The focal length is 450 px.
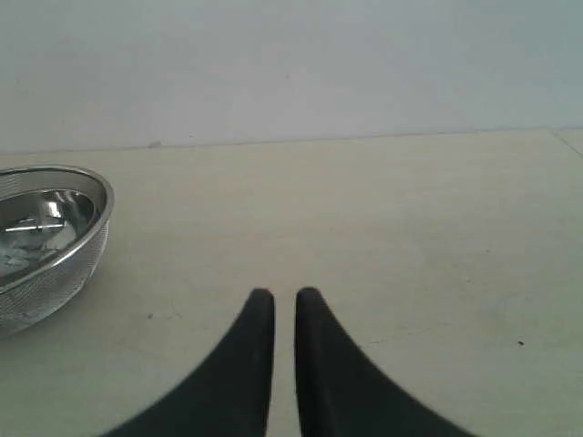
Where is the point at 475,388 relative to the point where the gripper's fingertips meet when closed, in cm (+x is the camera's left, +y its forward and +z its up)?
(-12.8, 19.0, -9.7)

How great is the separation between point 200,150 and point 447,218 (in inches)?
14.87

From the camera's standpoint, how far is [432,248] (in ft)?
1.47

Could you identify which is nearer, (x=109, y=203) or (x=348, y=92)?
(x=109, y=203)

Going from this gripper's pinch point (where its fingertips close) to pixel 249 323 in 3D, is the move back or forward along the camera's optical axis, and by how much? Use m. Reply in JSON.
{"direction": "back", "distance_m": 0.026}

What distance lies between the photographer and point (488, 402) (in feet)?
0.99

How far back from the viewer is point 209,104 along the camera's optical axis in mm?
663

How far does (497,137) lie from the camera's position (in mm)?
674

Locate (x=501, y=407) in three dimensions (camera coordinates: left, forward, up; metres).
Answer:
(-0.139, 0.297, -0.136)

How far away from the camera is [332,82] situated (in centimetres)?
64.8

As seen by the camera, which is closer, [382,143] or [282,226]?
[282,226]

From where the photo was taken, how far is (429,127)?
2.266ft

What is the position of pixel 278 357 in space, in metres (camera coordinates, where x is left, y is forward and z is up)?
(0.009, 0.343, -0.120)

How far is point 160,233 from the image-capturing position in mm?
493

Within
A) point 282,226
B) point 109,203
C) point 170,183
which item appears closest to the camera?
point 109,203

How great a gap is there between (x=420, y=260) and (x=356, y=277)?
2.63 inches

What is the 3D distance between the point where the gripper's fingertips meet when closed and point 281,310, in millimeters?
271

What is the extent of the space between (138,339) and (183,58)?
40.7 centimetres

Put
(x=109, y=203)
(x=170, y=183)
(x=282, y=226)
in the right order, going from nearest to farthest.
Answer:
(x=109, y=203)
(x=282, y=226)
(x=170, y=183)

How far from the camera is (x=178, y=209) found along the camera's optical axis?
0.54m

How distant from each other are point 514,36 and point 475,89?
3.23 inches

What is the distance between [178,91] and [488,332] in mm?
508

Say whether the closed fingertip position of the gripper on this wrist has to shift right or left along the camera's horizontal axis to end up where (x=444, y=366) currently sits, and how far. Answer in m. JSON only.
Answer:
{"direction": "right", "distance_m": 0.112}

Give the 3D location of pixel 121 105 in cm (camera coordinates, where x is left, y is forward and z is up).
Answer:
(24.6, 66.1, 13.8)

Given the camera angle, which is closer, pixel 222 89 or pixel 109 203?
pixel 109 203

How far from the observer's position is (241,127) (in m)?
0.68

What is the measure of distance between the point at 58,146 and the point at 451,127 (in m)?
0.60
